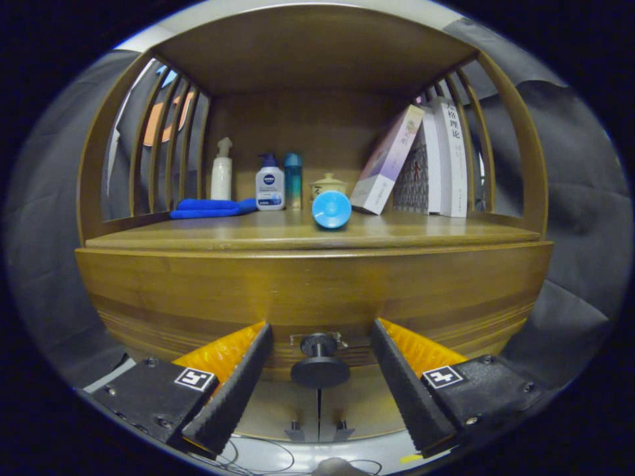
The distance between the camera and the small lidded jar seen at column 327, row 185 comes out to 38.8cm.
The camera sees the countertop seen at column 289, row 235 at a depth of 14.7cm.
The Euclidean distance from the white-and-blue bottle seen at column 270, row 185 to the folded blue cloth seen at column 210, row 208 measures 14.2cm.
The countertop seen at column 289, row 235 and the small lidded jar seen at column 327, row 185 are 26.8cm apart.
From the camera's viewpoint, the farther of the white-and-blue bottle seen at column 270, row 185 and pixel column 449, row 234 is the white-and-blue bottle seen at column 270, row 185.
Of the folded blue cloth seen at column 210, row 208 and pixel column 302, row 274, the one sitting further away is the folded blue cloth seen at column 210, row 208.
From the camera's viewpoint, the closer of pixel column 200, row 213 and the white pump bottle seen at column 221, row 173 is pixel column 200, row 213.
Measured from the camera, the farther of pixel column 489, row 209 and pixel column 175, row 237 is pixel column 489, row 209.
